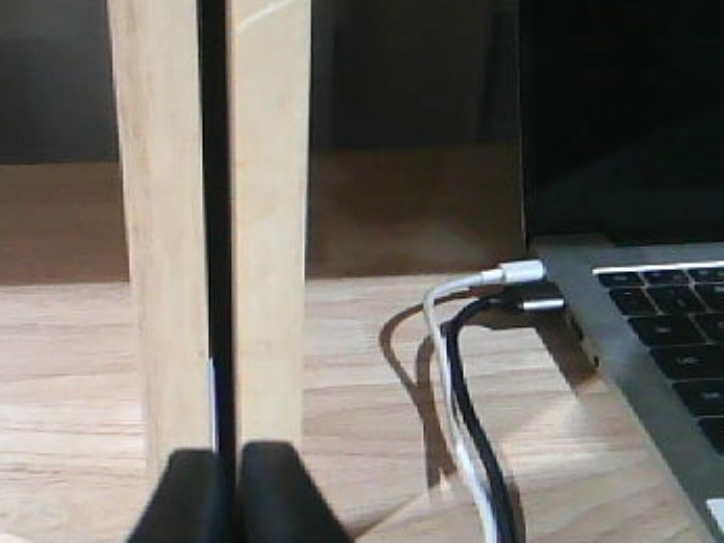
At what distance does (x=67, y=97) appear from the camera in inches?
25.14

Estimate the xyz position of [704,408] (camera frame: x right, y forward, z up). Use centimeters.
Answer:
(11.2, 36.4, -4.5)

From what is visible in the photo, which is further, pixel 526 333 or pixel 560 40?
pixel 560 40

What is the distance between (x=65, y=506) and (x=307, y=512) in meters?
0.242

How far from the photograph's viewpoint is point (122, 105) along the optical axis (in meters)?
0.216

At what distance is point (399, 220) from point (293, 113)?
0.270 meters

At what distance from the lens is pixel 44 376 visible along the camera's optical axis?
37.5 cm

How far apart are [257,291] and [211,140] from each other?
0.039 m

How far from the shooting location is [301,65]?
219 mm

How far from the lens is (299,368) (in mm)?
265

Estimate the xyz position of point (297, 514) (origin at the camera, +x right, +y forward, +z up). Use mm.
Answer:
(-6, 98, -23)

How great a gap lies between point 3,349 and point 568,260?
0.232 metres

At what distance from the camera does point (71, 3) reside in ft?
2.009

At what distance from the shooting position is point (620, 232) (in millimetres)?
462

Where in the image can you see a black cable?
(501,489)

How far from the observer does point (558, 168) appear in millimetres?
455

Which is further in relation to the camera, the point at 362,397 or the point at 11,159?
the point at 11,159
